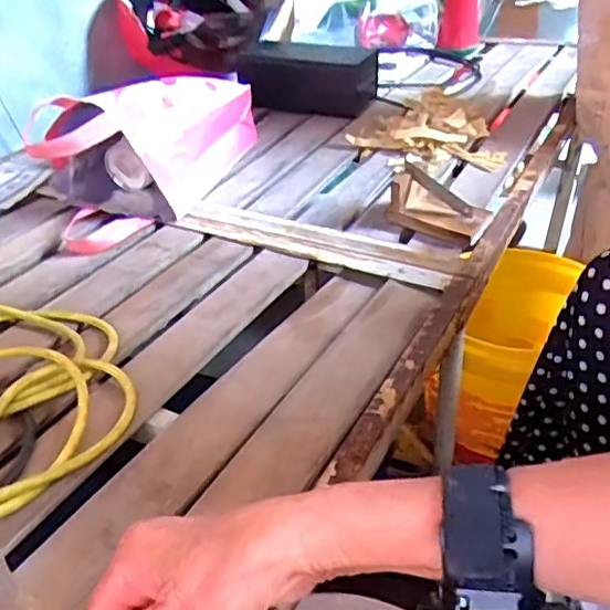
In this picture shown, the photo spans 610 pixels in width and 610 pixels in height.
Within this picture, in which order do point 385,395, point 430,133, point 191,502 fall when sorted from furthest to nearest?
point 430,133 → point 385,395 → point 191,502

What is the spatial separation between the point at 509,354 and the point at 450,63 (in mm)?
695

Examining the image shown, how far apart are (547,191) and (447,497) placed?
4.737 feet

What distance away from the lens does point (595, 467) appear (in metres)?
0.268

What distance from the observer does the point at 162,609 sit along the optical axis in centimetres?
26.9

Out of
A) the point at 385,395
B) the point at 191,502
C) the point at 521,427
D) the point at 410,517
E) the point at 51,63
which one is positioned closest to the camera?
the point at 410,517

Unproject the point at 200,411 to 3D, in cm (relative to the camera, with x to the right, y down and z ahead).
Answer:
(-8.4, 8.5, 51.9)

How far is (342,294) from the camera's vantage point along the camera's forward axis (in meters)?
0.673

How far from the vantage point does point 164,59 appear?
1.141 meters

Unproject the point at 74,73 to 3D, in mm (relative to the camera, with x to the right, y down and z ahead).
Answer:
(-419, -421, 1178)

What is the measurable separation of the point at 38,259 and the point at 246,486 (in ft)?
1.442

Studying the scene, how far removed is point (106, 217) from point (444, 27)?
2.629 ft

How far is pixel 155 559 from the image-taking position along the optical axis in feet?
0.904

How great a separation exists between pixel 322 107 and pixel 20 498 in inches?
30.47

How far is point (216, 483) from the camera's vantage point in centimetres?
45.2

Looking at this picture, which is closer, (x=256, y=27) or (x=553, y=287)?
(x=553, y=287)

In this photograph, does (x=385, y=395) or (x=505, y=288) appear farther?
(x=505, y=288)

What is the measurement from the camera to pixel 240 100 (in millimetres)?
938

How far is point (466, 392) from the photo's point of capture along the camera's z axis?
2.683 ft

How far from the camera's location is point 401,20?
1.222 meters

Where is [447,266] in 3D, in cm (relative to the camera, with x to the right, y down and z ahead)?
(15.0, -4.0, 68.3)

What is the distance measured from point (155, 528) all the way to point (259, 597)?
5.5cm

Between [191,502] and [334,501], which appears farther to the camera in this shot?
[191,502]
